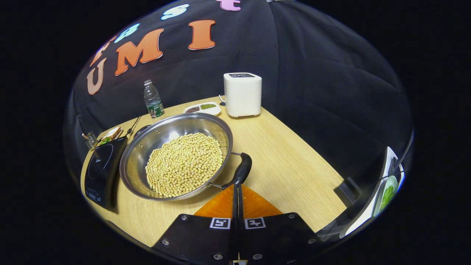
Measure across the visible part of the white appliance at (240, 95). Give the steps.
Real size ≈ 12.8 cm
Opposite edges: (224, 95), (261, 95)
Size in pixels = 261 - 224 = 37 px
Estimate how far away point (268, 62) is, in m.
0.70
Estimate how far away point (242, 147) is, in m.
0.30
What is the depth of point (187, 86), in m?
0.64
